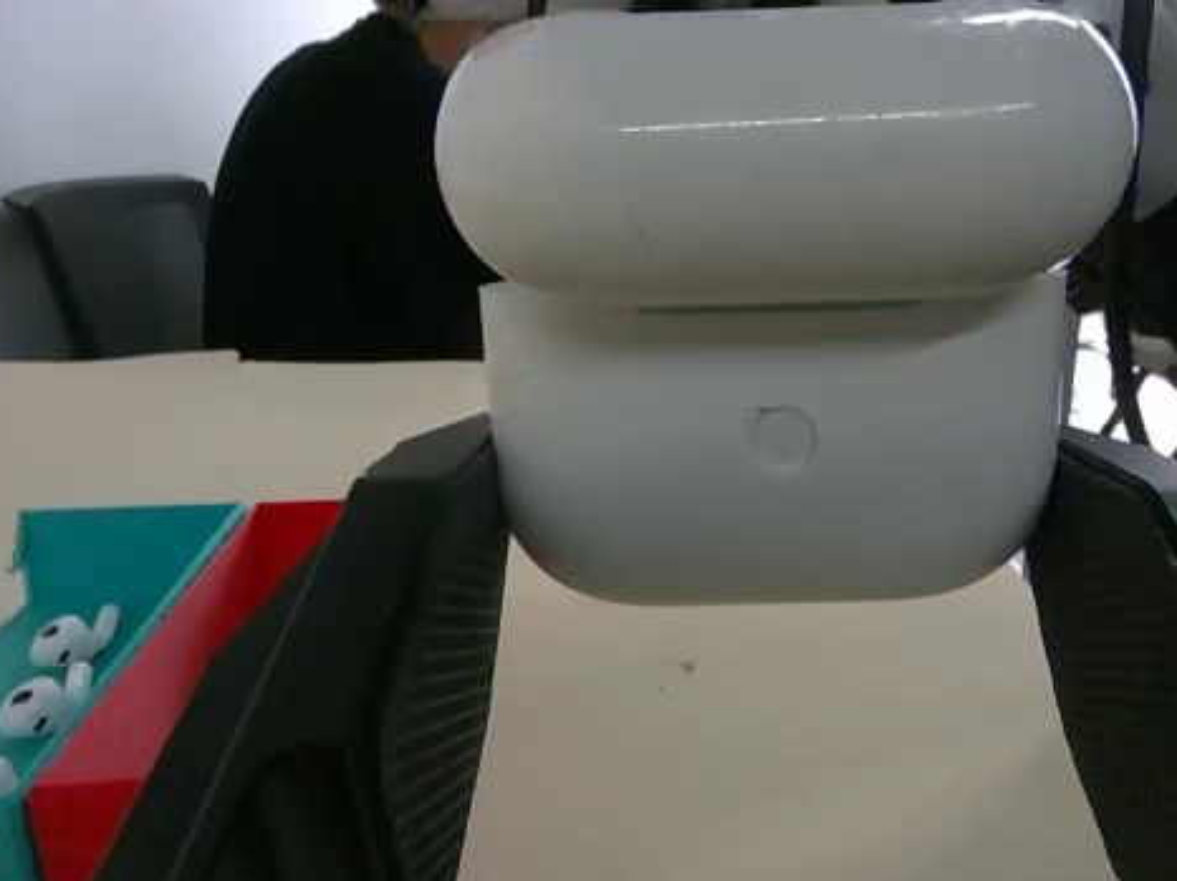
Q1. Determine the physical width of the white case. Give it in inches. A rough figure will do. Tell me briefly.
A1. The true width of the white case is 2 inches.

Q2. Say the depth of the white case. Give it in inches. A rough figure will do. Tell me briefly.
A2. Looking through the camera, the white case is about 3 inches away.

